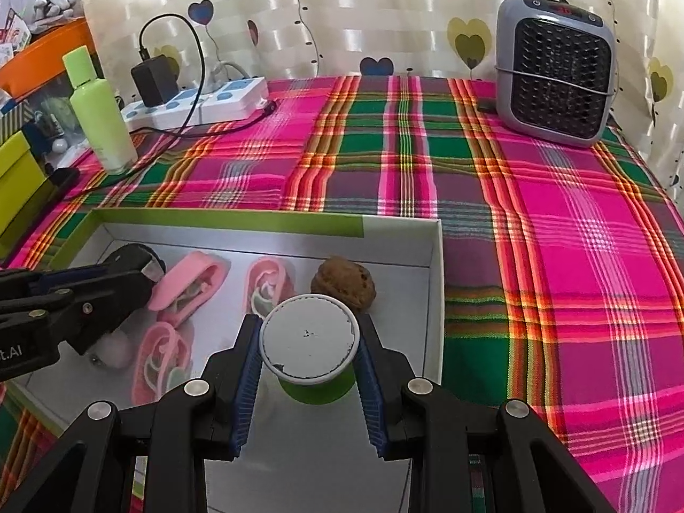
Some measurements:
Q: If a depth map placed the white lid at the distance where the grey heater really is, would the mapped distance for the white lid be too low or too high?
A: too high
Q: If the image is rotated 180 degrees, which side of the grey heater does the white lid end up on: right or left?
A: right
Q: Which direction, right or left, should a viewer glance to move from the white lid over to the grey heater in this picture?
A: right
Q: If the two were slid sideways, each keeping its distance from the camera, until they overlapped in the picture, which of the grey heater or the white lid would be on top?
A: the white lid
